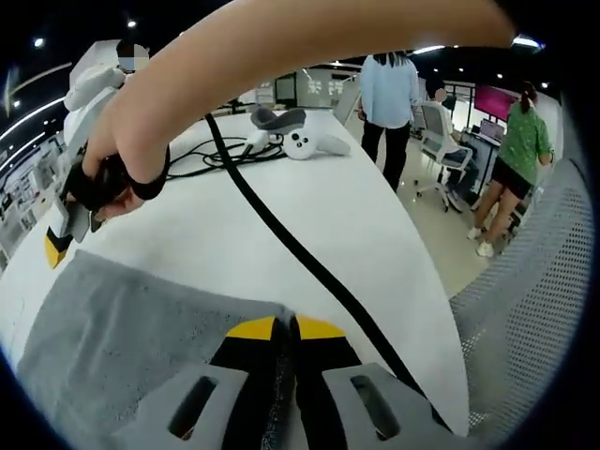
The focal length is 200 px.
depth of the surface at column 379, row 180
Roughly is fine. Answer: 12 inches.
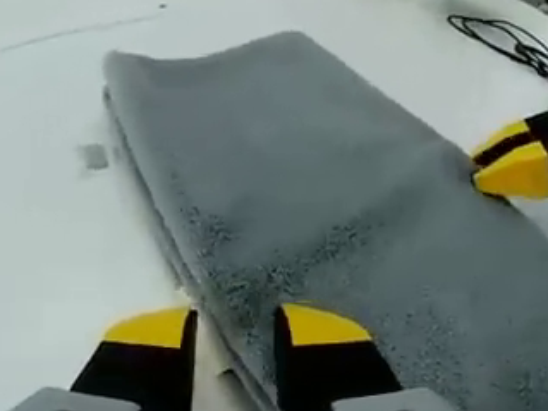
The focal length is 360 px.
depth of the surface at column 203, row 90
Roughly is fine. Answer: 8 inches.
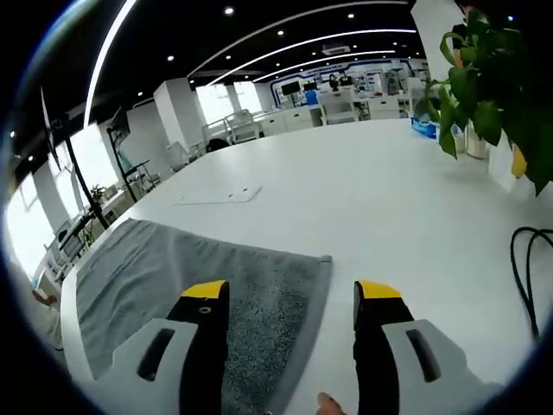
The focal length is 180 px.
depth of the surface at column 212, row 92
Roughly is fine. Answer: 192 inches.
